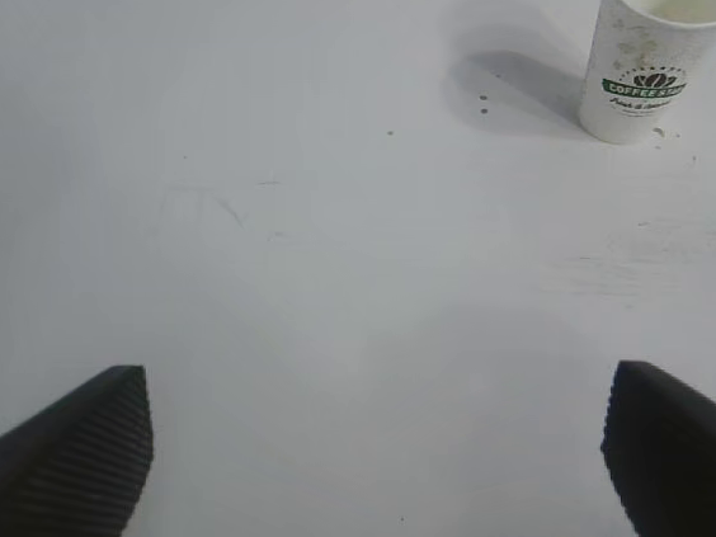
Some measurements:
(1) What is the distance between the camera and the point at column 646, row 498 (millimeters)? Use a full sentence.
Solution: From where the picture was taken, the point at column 646, row 498 is about 109 millimeters away.
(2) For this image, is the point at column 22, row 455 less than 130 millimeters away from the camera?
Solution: yes
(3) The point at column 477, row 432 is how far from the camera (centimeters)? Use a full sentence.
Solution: The point at column 477, row 432 sits 35.4 centimeters from the camera.
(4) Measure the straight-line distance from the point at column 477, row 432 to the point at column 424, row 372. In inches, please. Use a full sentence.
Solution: A string stretched from the point at column 477, row 432 to the point at column 424, row 372 would measure 1.7 inches.
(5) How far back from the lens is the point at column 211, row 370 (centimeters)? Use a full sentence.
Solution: Along the camera's viewing axis, the point at column 211, row 370 is 37.6 centimeters out.
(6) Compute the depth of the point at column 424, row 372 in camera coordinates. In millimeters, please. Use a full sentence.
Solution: The range from the camera to the point at column 424, row 372 is 371 millimeters.
